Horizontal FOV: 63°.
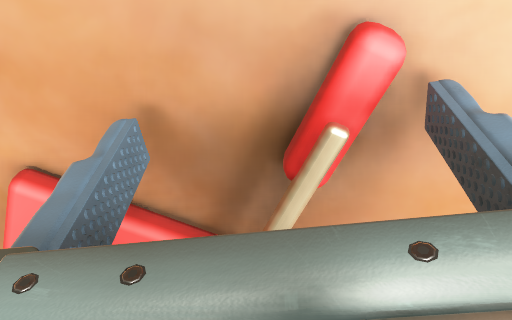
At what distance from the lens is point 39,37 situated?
0.18 meters

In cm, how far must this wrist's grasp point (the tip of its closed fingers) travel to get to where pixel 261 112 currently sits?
2.7

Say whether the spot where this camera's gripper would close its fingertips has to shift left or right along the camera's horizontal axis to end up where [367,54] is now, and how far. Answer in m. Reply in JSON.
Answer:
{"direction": "right", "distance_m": 0.031}

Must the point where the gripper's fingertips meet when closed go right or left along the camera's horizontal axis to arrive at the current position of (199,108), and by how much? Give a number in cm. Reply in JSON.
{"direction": "left", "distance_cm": 3.5}

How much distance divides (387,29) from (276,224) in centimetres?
9.4

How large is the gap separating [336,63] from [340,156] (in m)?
0.04

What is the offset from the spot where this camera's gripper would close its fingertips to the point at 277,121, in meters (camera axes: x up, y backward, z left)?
(0.003, -0.027, -0.001)

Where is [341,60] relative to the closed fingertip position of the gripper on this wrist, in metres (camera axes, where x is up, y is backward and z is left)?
(0.023, 0.007, -0.023)

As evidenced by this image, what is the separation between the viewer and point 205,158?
204 mm

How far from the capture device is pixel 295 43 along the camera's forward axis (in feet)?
0.56

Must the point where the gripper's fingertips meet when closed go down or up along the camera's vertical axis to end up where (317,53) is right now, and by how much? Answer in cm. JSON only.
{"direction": "up", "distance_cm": 2.9}

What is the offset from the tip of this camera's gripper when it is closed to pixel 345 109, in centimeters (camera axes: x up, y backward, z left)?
(0.5, 0.3, -2.5)

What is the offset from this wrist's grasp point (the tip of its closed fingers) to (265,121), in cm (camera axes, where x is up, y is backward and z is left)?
(0.3, -2.7, 0.5)

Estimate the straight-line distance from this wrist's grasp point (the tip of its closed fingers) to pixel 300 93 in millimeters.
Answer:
26

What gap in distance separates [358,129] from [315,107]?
0.064ft

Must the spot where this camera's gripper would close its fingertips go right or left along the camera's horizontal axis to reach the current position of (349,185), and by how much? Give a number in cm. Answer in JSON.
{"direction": "right", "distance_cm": 3.7}

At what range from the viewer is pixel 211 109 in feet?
0.62

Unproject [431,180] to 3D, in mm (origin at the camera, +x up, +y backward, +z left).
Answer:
(-10, -201, -85)

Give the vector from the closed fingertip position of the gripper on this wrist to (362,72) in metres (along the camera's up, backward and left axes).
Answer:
(0.017, 0.011, -0.030)

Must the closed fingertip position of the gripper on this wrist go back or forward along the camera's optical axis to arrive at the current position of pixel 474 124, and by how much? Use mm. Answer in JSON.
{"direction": "back", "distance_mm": 40}
